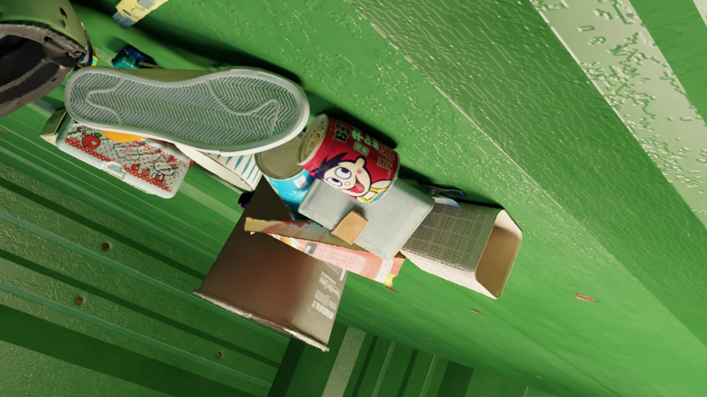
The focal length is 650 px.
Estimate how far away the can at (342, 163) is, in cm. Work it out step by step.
Edge pixels: (302, 134), (393, 182)
True size ≈ 10.8 cm
Size in pixels = √((393 − 302)² + (182 − 134)²) = 103 px
Depth = focal length × true size / size in pixels = 650 × 10.8 / 103 = 68.2 cm
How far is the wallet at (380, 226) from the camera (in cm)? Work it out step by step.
Edge pixels: (314, 179), (412, 235)
True size ≈ 13.1 cm
Size in pixels = √((412 − 314)² + (235 − 179)²) = 113 px
Depth = focal length × true size / size in pixels = 650 × 13.1 / 113 = 75.4 cm
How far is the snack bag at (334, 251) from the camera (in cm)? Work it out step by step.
Edge pixels: (248, 217), (396, 276)
True size ≈ 21.2 cm
Size in pixels = √((396 − 248)² + (276 − 217)²) = 159 px
Depth = focal length × true size / size in pixels = 650 × 21.2 / 159 = 86.7 cm
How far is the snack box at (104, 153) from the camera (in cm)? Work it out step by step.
Edge pixels: (50, 115), (183, 180)
True size ≈ 27.6 cm
Size in pixels = √((183 − 50)² + (180 − 115)²) = 148 px
Depth = focal length × true size / size in pixels = 650 × 27.6 / 148 = 121.2 cm
